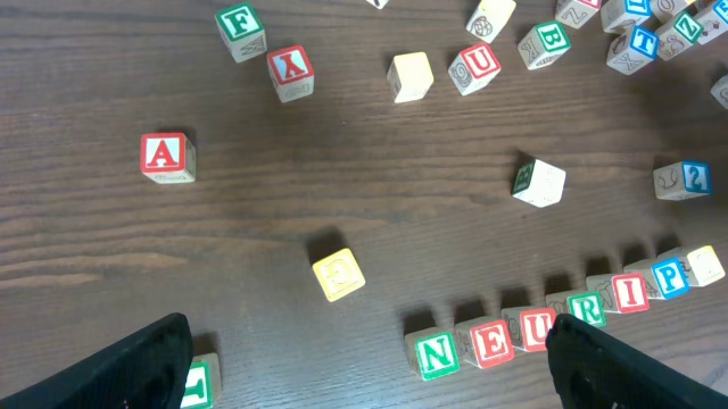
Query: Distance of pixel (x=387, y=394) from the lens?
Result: 28.8 centimeters or so.
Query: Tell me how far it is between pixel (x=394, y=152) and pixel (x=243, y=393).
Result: approx 22.7 centimeters
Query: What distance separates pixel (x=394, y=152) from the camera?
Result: 33.0 centimeters, roughly.
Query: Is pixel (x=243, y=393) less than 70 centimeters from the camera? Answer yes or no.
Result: Yes
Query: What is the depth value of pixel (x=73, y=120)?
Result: That's 29.0 centimeters.
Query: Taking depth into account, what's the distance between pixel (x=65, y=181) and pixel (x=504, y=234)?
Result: Somewhere around 36.2 centimeters.
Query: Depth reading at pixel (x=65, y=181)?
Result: It's 28.0 centimeters away.
